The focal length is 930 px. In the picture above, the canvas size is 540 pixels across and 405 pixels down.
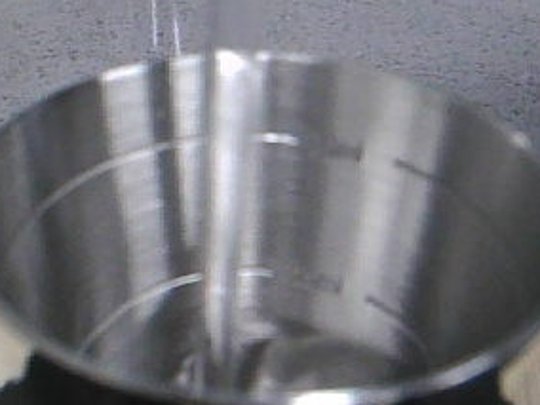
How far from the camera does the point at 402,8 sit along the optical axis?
0.51 m

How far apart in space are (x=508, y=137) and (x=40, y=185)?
0.06m

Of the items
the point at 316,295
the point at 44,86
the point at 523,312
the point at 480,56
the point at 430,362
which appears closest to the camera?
the point at 523,312

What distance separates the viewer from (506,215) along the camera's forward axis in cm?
12.2

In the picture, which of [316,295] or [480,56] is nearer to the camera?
[316,295]

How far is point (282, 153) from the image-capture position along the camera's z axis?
144 millimetres

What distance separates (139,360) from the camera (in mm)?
142

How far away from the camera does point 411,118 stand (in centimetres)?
13.2

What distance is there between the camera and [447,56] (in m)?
0.47

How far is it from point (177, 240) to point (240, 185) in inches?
0.52

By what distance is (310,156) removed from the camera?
0.467 feet

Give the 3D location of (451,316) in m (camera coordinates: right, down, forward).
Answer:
(0.025, 0.015, 0.133)

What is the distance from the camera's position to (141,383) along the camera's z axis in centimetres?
7.6

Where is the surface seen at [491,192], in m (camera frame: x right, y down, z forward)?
(0.029, -0.001, 0.125)

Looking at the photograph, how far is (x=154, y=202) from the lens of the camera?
14.1 cm

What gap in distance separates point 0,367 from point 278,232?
0.458ft

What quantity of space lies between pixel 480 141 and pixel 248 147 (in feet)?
0.11

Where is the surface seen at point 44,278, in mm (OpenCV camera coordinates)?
(-29, 10, 123)

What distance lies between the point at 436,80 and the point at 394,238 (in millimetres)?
316

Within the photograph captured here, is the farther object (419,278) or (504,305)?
(419,278)

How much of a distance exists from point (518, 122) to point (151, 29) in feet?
0.62

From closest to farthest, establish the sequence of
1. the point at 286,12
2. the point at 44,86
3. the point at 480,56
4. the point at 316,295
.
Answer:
the point at 316,295, the point at 44,86, the point at 480,56, the point at 286,12

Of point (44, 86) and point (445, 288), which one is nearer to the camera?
point (445, 288)
